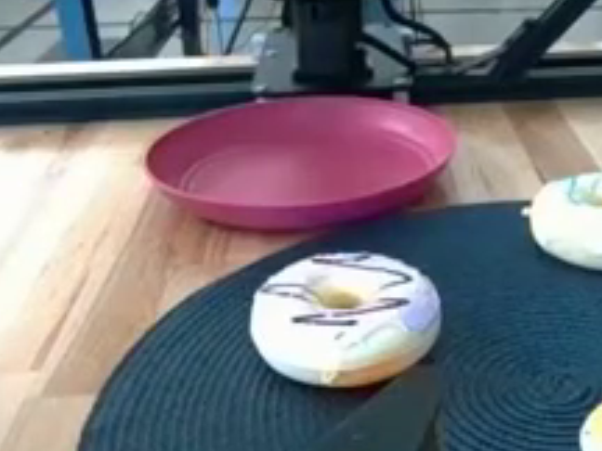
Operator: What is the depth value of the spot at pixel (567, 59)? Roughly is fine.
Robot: 79 centimetres
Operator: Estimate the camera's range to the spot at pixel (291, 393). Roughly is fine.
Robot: 40 centimetres
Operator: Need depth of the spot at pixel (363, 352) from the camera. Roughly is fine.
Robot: 39 centimetres
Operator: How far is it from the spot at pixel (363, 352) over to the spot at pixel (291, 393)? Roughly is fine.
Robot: 4 centimetres
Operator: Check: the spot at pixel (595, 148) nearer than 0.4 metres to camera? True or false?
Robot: False
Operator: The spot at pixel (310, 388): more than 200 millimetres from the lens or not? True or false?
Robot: True
